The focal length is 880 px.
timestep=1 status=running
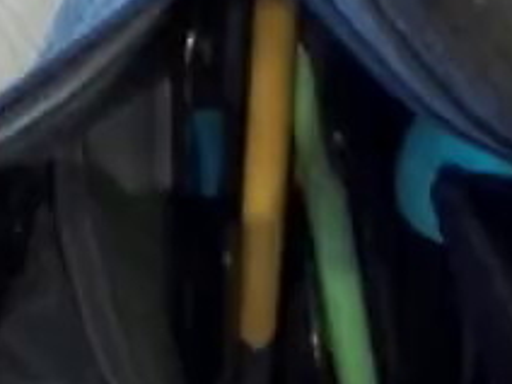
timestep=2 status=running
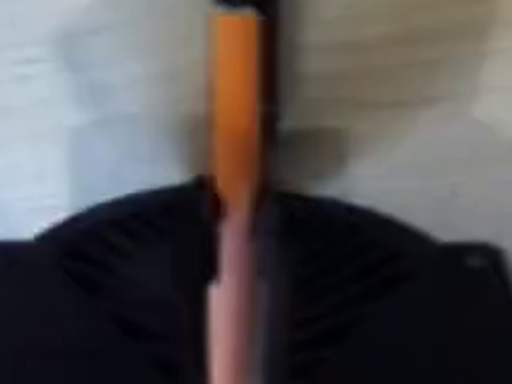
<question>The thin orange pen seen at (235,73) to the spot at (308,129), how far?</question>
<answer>0.023 m</answer>
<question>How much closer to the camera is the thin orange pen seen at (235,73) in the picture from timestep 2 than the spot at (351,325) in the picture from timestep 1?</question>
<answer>0.029 m</answer>
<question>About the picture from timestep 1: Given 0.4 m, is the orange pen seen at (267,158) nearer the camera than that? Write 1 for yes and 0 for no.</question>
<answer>1</answer>
